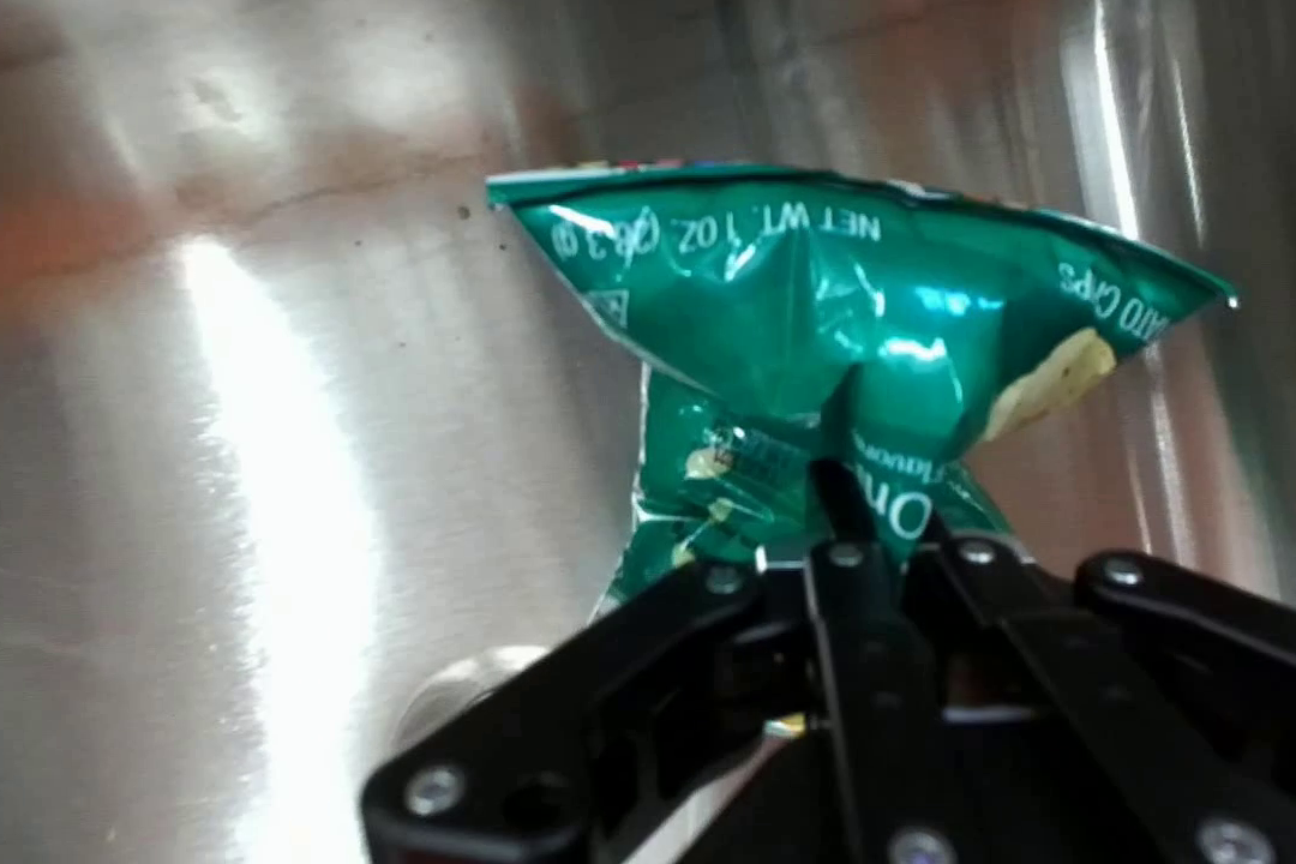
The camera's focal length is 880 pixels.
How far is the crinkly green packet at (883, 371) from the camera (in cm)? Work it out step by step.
Actual size ≈ 5.8 cm
Opposite edges: (850, 178), (913, 542)
Apparent size = √((913 − 850)² + (542 − 178)²) = 369 px
Depth = focal length × actual size ÷ apparent size = 880 × 5.8 ÷ 369 = 13.8 cm
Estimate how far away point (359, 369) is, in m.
0.198
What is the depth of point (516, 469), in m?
0.204
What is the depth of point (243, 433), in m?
0.200
